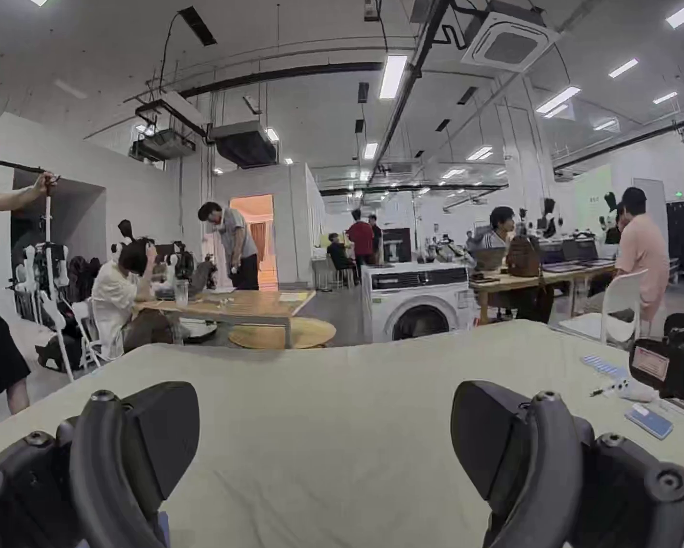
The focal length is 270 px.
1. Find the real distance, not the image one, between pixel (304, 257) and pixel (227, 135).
Measured in 3D, the distance from pixel (304, 257) to pixel (227, 135) is 3.24m.
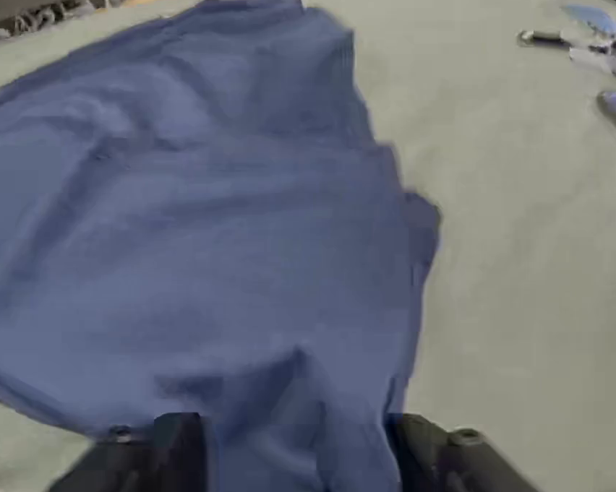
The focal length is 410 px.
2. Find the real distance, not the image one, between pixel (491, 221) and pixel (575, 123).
Measured in 3D, the distance from pixel (491, 221) to pixel (575, 123) is 0.14m.
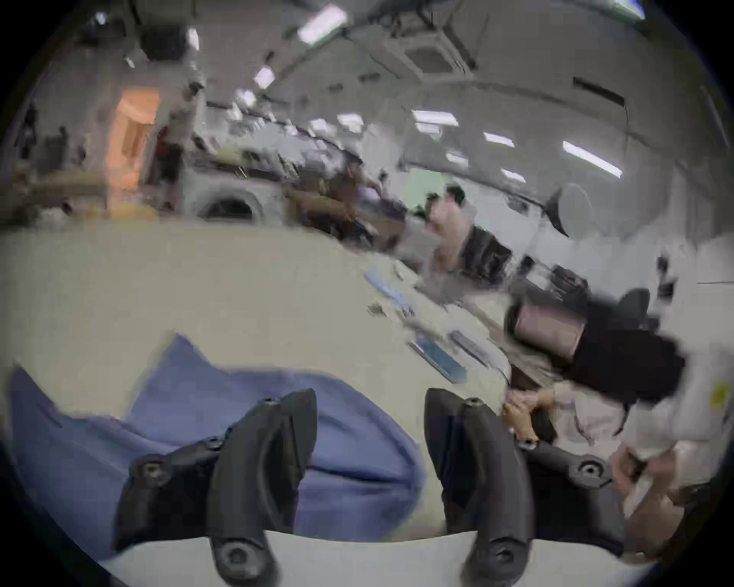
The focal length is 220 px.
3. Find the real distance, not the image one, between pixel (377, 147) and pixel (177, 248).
Measured in 3D, the distance from pixel (377, 147) to pixel (177, 248) is 6.82m.
